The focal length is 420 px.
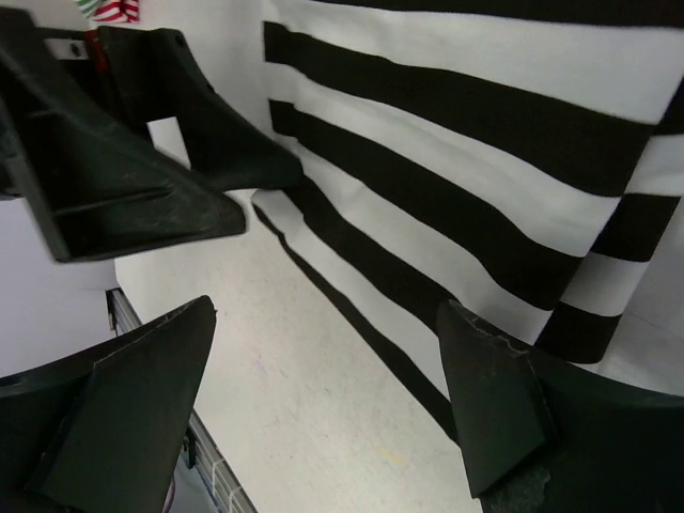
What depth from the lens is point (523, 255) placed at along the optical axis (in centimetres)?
13.9

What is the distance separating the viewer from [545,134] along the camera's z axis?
0.13 m

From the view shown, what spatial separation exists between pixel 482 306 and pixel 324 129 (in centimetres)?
12.5

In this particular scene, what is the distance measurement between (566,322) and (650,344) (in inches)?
1.16

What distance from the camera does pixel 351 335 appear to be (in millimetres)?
262

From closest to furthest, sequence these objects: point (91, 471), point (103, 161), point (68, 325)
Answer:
point (91, 471)
point (103, 161)
point (68, 325)

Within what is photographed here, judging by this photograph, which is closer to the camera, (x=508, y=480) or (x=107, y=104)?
(x=508, y=480)

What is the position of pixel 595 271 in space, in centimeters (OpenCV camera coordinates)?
(7.7, 0.3, 12.7)

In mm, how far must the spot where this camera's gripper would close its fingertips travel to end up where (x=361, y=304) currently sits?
73

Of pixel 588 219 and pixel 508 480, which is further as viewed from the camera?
pixel 588 219

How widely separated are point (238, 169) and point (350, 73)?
10.5 cm

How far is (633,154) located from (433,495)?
0.20 m

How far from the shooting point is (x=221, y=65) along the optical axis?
0.33 metres

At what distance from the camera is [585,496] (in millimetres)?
65

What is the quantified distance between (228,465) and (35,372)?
50.4 cm

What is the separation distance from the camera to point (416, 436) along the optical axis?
233mm

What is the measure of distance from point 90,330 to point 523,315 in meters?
0.93

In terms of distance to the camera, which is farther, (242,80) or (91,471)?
(242,80)

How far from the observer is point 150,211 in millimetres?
184

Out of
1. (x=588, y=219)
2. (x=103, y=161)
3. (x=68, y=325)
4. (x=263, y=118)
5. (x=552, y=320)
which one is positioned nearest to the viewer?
(x=588, y=219)

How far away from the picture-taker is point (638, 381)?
143mm

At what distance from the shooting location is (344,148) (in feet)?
0.69

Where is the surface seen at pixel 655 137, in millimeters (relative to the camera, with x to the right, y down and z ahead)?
(80, -32, 106)

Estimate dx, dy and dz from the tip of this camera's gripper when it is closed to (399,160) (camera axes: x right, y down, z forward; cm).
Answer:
(3.1, -6.1, 3.3)

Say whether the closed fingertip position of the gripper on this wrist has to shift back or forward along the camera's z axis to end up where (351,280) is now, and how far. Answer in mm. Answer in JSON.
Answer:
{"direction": "forward", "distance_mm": 75}

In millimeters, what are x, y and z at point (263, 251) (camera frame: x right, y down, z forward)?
(-62, -9, 329)

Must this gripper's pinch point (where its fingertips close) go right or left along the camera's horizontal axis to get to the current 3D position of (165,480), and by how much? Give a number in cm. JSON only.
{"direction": "left", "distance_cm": 4.0}
